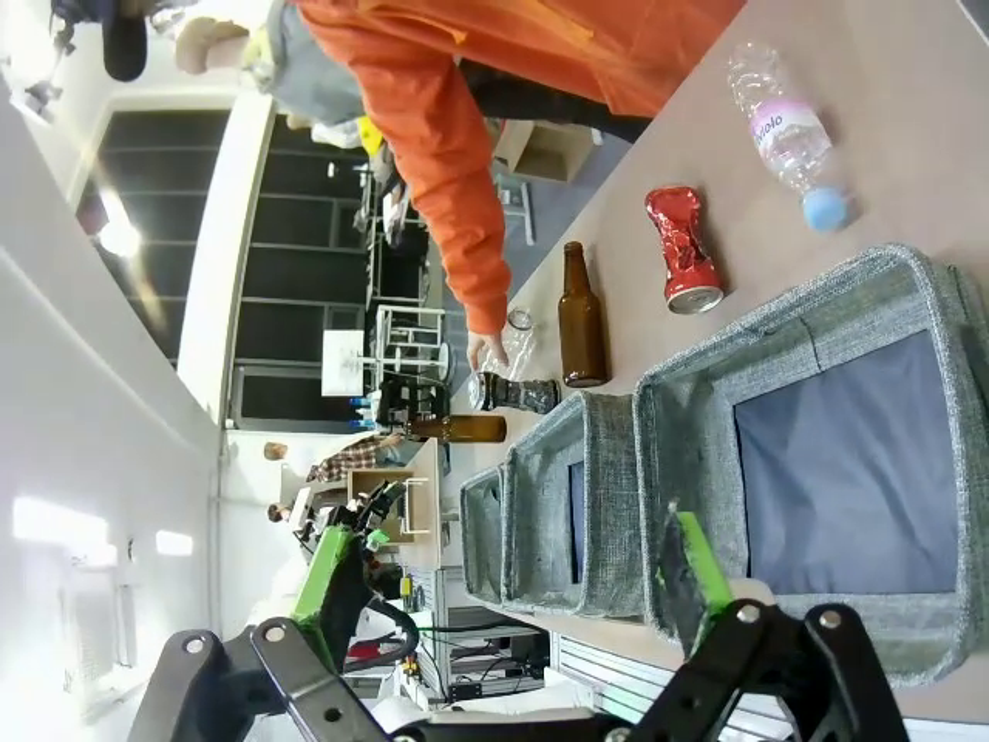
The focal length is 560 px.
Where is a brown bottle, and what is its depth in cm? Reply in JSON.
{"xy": [581, 333], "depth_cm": 68.2}
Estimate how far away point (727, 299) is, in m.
0.471
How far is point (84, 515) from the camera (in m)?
2.301
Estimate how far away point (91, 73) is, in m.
3.705
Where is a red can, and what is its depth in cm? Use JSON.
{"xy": [696, 289], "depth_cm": 46.0}
